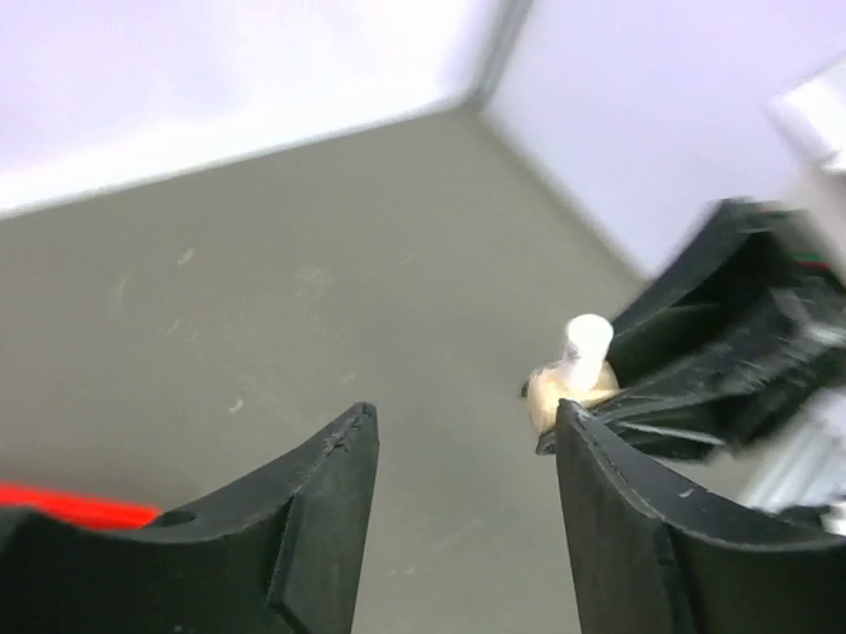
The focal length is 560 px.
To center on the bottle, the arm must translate right.
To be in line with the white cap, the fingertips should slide 44 mm right.
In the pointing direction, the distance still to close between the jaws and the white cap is 50 mm.
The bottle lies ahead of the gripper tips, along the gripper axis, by 48 mm.
